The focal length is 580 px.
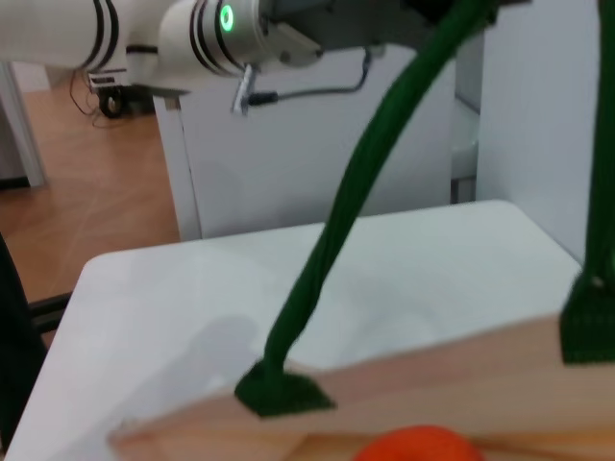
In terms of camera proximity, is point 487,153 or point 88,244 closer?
point 487,153

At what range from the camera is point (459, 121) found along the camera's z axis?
112.6cm

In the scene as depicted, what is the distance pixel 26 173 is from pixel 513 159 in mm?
2846

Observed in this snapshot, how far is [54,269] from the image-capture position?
2.27 m

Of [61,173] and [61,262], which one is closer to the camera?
[61,262]

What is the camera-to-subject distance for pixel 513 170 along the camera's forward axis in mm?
879

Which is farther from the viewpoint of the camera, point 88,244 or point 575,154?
point 88,244

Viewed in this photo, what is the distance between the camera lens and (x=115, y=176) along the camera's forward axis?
310.2cm

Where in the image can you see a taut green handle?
(336,241)

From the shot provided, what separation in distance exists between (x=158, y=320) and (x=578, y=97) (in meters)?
0.56

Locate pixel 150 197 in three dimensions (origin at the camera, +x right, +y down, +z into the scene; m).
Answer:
(-0.791, -0.167, 2.822)

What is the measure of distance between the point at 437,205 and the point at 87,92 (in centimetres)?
414.4

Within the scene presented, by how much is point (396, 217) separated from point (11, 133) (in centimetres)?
273.5

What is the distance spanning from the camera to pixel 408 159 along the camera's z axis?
97.2 cm

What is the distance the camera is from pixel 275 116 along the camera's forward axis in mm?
866

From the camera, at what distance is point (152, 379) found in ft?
1.97

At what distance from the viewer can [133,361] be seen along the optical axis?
63.0cm

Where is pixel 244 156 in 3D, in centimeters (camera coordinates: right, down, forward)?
(-10.5, -11.5, 88.0)
